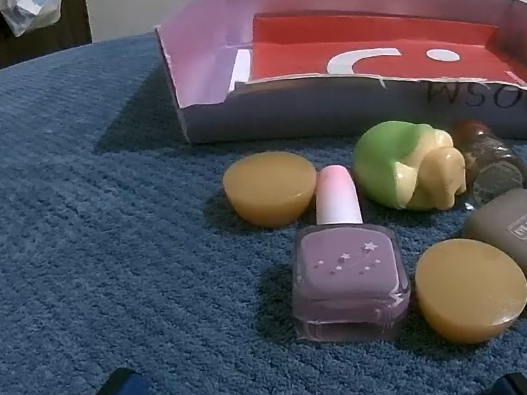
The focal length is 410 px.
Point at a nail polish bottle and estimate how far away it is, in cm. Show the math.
Pixel: (352, 286)
Edges: (294, 253), (399, 253)
Span in the image = 399 - 294 = 105 px
Physical span ≈ 3.3 cm
Depth = focal length · physical span / span in the image = 410 · 3.3 / 105 = 12.9 cm
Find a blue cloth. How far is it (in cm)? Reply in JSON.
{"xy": [47, 238], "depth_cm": 15.9}
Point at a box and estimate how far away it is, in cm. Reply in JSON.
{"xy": [262, 59], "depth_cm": 32.9}
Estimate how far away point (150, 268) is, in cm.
14.7
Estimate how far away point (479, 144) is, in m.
0.17
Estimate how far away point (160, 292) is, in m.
0.14
